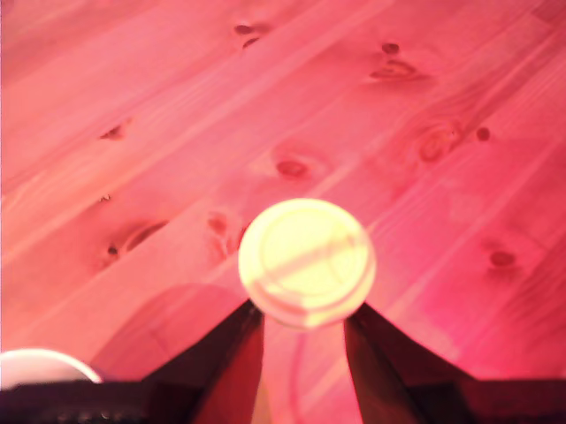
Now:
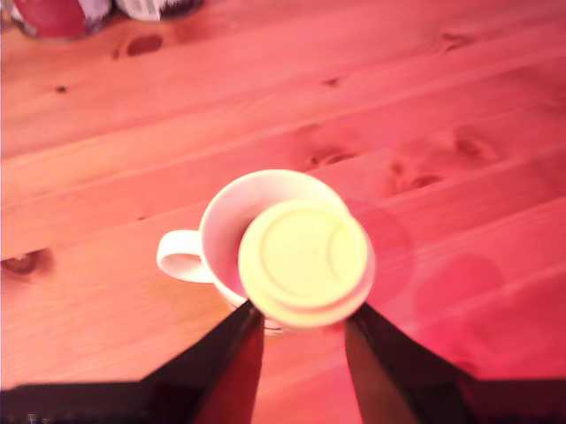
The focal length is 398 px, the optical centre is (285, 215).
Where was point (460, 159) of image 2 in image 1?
[287, 186]
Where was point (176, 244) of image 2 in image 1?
out of view
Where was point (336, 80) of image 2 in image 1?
[118, 129]
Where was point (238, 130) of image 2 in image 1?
[2, 240]
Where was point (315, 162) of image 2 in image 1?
[113, 253]
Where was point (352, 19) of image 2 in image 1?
[124, 39]
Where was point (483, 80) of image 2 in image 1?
[292, 76]
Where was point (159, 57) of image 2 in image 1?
out of view
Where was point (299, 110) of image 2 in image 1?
[80, 185]
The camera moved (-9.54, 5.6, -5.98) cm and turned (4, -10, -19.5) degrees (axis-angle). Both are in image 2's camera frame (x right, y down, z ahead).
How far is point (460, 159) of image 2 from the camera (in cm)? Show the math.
Match in image 1: (287, 186)
Lens distortion: small
Without the rotation = (287, 186) rotated by (-4, 10, 19.5) degrees = (361, 227)
Shift in x = 361 - 460 = -99 px
Pixels from centre = 361 - 285 = 76 px
Depth = (focal length * move right - pixels from centre * move ahead) / shift = (398 * (-9.54) - 76 * (-5.98)) / (-99) = (-3796.92 - (-454.48)) / (-99) = -3342.44 / (-99) = 33.8 cm
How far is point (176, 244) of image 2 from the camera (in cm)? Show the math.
Match in image 1: out of view, so can't triangulate
Estimated depth ~ 21.8 cm
